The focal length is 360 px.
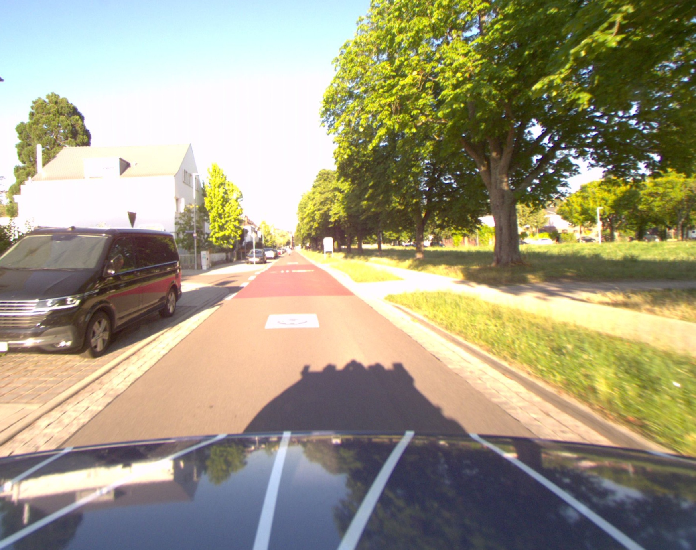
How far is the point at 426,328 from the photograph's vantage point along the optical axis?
768cm

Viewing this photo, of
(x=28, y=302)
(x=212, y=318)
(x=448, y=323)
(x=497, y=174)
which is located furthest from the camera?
(x=497, y=174)

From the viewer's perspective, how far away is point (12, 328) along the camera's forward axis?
3844 millimetres

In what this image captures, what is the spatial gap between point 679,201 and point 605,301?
41571 mm

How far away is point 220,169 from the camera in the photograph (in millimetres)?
36859

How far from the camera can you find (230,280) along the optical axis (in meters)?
17.6

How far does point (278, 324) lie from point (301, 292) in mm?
5725

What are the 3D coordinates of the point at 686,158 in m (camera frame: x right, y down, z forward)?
(10.57, -3.80, 13.48)

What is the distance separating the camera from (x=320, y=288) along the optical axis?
1536 centimetres

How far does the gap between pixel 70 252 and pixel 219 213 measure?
32.7 m

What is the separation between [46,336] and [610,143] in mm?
18206

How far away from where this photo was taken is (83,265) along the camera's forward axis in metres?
4.77

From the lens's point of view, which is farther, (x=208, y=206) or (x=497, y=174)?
(x=208, y=206)

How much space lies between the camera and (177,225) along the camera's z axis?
1106 inches

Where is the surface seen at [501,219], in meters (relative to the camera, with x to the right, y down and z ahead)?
(5.71, -2.23, 15.25)

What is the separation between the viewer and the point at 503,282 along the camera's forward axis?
13.6 meters

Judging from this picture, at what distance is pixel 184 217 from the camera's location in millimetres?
26879

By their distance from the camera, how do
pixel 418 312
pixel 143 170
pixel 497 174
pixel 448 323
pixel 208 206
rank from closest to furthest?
pixel 448 323 < pixel 418 312 < pixel 497 174 < pixel 143 170 < pixel 208 206

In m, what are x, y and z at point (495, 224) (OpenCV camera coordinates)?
(5.61, -2.06, 15.59)

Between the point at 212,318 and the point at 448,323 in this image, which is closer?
the point at 448,323

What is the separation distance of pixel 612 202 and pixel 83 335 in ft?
183

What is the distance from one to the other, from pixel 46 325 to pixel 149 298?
2.42m

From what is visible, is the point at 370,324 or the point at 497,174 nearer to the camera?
the point at 370,324
